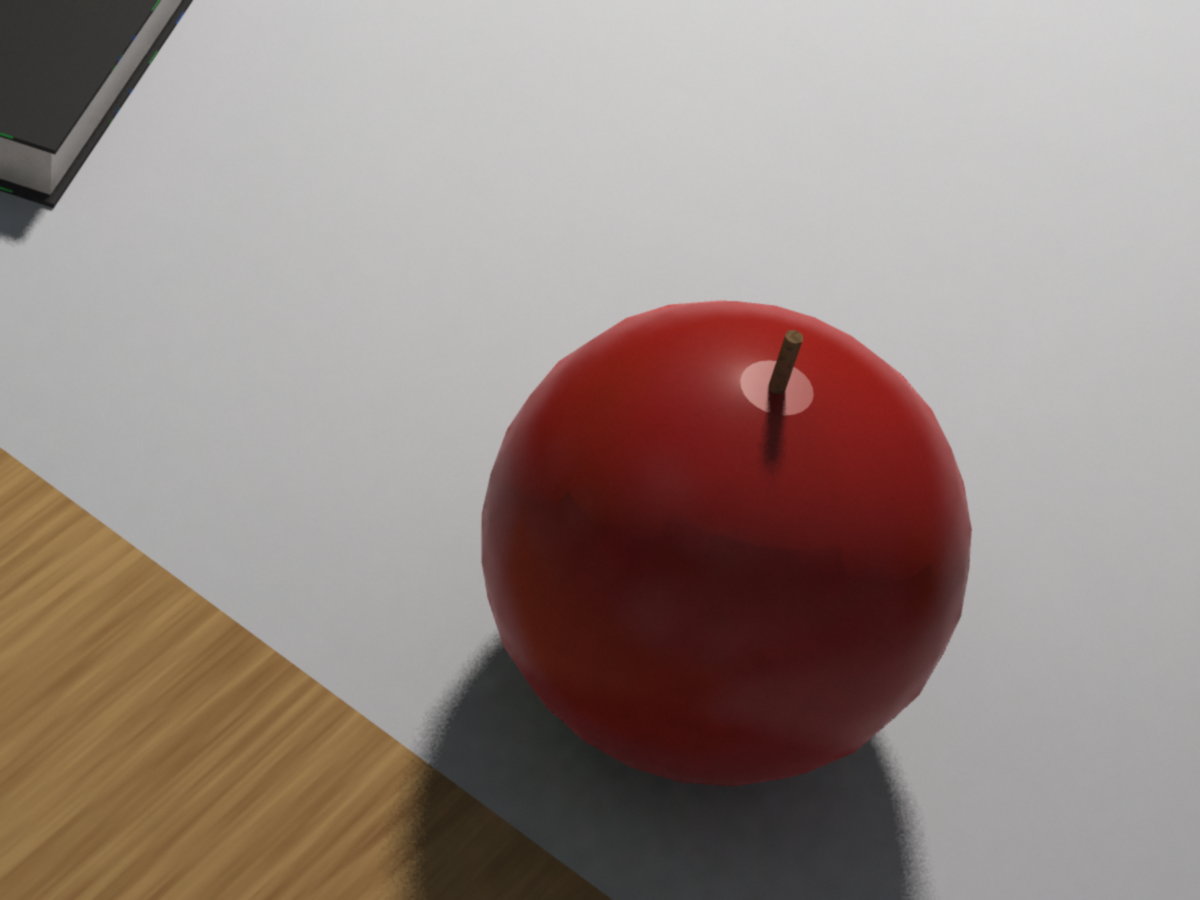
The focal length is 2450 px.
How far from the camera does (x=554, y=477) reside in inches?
13.46

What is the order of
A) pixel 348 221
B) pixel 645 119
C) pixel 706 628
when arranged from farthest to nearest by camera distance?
pixel 645 119 → pixel 348 221 → pixel 706 628

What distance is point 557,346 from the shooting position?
43.5 cm

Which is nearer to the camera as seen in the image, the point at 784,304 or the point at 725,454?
the point at 725,454

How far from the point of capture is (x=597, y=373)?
348mm

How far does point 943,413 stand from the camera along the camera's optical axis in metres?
0.441

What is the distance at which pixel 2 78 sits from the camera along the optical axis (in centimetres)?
43.5

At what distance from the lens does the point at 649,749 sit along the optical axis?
348mm

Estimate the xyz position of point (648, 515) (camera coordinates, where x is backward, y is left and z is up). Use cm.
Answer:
(-33.3, -0.7, -0.9)

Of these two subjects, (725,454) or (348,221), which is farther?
(348,221)

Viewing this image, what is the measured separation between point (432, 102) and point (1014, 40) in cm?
13.1

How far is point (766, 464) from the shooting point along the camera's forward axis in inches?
13.14

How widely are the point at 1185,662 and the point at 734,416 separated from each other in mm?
116

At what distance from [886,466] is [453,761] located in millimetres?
82

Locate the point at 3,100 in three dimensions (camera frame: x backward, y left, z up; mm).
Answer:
(-431, 105, 61)

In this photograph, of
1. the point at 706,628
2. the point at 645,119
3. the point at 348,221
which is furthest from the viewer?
the point at 645,119

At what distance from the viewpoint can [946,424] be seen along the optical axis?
0.440 meters

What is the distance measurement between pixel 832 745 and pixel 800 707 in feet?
0.042

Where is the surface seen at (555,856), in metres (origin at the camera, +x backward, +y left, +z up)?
(-0.363, 0.007, -0.060)

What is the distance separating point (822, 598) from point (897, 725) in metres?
0.066

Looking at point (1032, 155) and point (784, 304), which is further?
point (1032, 155)

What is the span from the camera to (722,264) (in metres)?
0.457

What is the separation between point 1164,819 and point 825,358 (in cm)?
10.0
